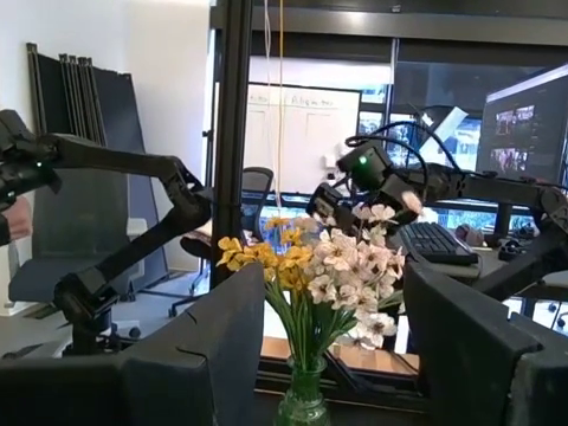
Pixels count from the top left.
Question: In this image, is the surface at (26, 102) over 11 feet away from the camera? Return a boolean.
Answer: False

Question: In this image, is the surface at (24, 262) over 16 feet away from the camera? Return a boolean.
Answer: False

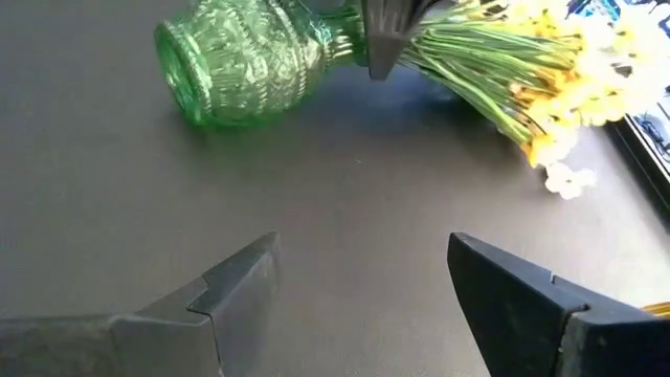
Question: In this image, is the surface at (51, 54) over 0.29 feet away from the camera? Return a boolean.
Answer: True

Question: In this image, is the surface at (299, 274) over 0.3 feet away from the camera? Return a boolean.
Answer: True

